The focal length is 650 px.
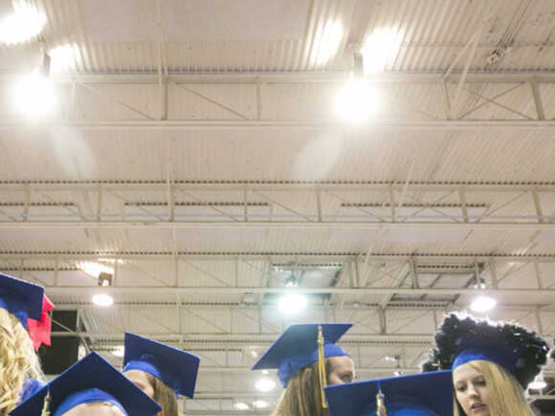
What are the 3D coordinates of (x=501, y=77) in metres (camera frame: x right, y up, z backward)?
(2.44, 1.37, -8.08)

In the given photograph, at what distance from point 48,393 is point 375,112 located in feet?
22.4

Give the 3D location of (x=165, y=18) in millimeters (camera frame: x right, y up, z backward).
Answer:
(-1175, 1841, -6812)

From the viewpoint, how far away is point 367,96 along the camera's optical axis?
7.09 m

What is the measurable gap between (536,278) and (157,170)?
7.06 metres

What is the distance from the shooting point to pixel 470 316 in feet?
9.45

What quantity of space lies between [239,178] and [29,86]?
3.40 metres

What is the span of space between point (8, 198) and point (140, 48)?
137 inches

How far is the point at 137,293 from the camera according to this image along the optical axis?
11.6 meters

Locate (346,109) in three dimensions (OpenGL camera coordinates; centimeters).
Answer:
(65, 95, -712)

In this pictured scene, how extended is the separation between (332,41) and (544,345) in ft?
16.4

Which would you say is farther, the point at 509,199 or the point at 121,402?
the point at 509,199

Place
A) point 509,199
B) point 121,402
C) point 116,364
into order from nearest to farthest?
point 121,402
point 509,199
point 116,364

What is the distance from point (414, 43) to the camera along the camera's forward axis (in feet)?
24.7

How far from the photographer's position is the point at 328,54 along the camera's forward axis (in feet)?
24.7

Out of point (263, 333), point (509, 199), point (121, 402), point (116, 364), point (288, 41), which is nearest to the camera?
point (121, 402)

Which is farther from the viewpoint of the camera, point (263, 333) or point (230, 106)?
point (263, 333)

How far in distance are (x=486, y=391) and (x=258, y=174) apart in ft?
22.3

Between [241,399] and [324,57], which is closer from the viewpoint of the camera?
[324,57]

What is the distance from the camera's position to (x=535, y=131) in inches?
342

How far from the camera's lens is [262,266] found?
11319mm

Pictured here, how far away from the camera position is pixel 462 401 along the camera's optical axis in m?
2.64

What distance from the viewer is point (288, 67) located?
7690mm
